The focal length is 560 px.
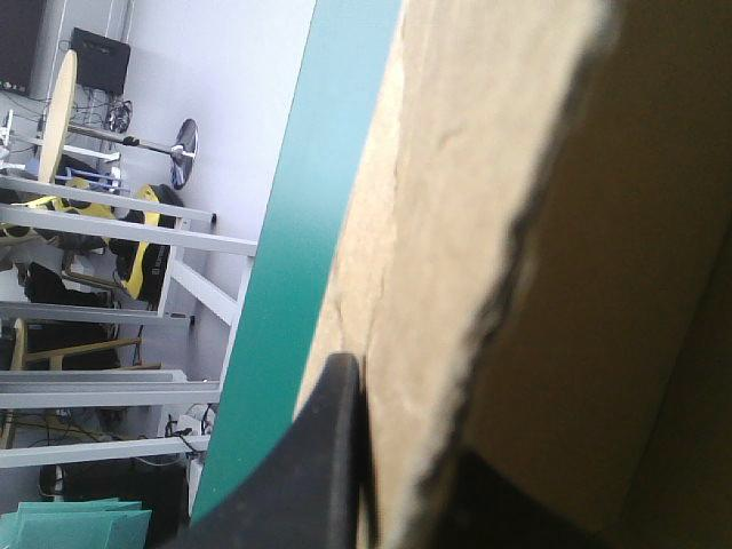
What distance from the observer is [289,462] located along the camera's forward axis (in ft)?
0.253

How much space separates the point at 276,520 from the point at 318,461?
1.4 cm

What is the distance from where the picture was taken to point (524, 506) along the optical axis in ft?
0.216

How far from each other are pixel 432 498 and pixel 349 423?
0.075ft

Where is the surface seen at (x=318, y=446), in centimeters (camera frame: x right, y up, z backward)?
(-0.6, -2.9, -8.1)

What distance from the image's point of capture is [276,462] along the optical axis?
0.254ft

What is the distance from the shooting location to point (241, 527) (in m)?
0.062

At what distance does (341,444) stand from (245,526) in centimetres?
2.2

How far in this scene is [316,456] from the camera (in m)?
0.078

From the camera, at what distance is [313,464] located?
0.250 feet

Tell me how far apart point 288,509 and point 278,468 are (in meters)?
0.010

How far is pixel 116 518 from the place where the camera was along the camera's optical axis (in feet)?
5.330

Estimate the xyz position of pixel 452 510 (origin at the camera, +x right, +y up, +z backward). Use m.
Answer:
(0.010, -0.030, -0.065)

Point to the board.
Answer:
(458, 173)

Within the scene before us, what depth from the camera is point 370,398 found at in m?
0.094
